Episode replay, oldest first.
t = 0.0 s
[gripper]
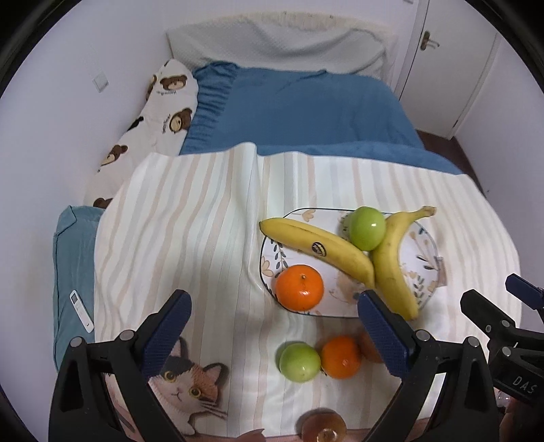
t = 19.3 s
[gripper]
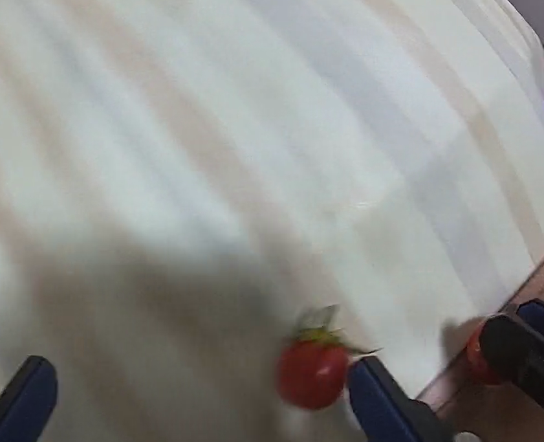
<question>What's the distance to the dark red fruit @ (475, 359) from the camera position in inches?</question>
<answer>The camera is 5.6 inches from the dark red fruit @ (475, 359).</answer>
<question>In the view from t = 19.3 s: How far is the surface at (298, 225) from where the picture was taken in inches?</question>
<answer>5.6 inches, roughly.</answer>
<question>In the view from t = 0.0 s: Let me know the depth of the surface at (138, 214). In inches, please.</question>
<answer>About 12.8 inches.</answer>
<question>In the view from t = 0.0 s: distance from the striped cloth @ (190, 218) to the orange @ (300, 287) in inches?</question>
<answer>I'd say 7.7 inches.</answer>
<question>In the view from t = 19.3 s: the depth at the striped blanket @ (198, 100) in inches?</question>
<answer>Looks like 5.6 inches.</answer>
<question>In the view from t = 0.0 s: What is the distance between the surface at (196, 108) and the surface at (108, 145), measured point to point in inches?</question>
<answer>The distance is about 19.3 inches.</answer>
